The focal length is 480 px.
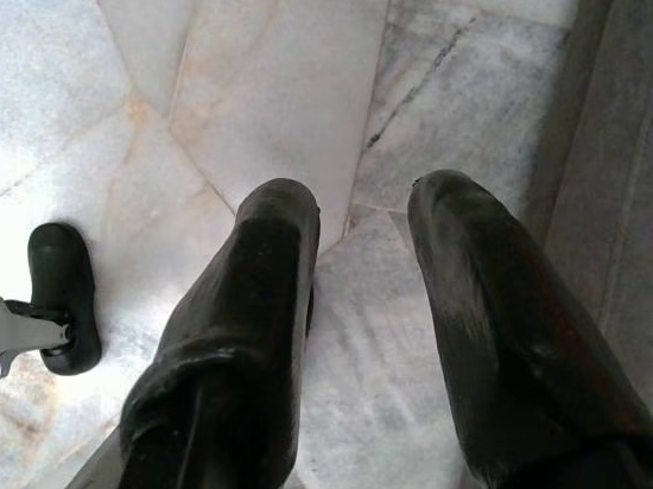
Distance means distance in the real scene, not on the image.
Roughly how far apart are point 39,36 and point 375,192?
1.541 feet

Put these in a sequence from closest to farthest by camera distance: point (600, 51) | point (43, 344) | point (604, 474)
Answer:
1. point (604, 474)
2. point (600, 51)
3. point (43, 344)

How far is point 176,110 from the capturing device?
2.061 ft

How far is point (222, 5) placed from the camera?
2.047 feet

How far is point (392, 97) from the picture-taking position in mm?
641

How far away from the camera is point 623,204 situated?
32.5 cm

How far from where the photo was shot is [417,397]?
2.190 ft

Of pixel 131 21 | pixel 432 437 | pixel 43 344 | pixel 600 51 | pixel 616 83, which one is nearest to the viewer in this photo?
pixel 616 83

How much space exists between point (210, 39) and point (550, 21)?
460 millimetres

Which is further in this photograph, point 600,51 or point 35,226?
point 35,226

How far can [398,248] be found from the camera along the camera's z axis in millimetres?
655

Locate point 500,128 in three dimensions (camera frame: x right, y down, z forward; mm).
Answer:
(239, -159, 651)

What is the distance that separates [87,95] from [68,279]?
0.767ft

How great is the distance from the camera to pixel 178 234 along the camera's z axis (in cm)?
63.9

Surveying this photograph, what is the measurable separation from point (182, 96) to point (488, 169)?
0.418 m

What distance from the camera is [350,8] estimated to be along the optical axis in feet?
2.075

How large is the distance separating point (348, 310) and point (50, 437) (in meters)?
0.425

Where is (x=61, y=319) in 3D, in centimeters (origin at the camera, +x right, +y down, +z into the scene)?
(-31.2, 8.9, 58.4)

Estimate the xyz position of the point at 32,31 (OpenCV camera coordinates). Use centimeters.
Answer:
(-36.9, -26.9, 62.1)

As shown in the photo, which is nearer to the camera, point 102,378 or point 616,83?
point 616,83

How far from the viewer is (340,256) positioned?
0.652 meters

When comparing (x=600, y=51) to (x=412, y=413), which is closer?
(x=600, y=51)

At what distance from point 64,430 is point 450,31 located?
73.8 centimetres
